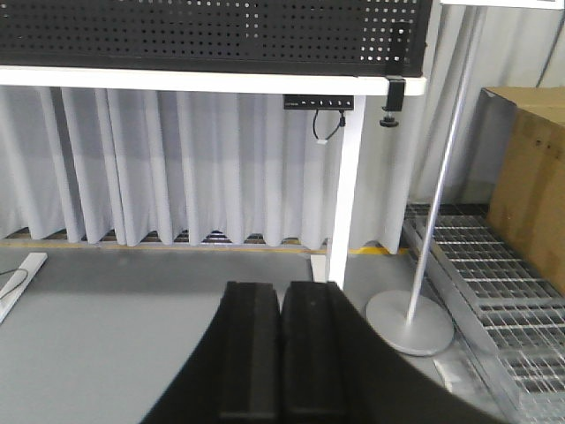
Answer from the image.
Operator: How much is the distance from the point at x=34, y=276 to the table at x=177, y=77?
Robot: 1.19 m.
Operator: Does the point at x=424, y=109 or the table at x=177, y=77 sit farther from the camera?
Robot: The point at x=424, y=109.
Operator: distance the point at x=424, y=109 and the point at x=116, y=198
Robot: 1.20 m.
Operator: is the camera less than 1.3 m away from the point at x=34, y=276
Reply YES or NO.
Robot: NO.
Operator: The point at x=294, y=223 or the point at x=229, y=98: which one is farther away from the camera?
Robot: The point at x=294, y=223.
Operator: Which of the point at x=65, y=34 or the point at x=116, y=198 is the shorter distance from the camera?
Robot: The point at x=65, y=34.
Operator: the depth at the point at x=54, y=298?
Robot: 1.51 m.
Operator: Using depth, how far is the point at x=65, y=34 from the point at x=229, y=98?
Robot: 0.77 m.
